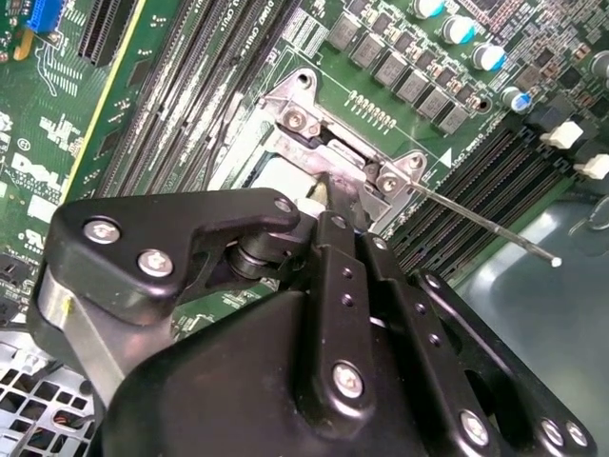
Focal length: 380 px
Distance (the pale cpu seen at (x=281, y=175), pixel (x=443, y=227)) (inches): 3.0
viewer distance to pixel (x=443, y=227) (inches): 6.7
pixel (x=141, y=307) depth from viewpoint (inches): 2.7
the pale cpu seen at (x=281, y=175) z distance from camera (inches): 6.0
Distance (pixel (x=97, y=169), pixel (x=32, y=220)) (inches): 2.4
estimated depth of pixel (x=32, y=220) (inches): 7.0
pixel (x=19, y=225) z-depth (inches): 7.0
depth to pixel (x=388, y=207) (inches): 6.3
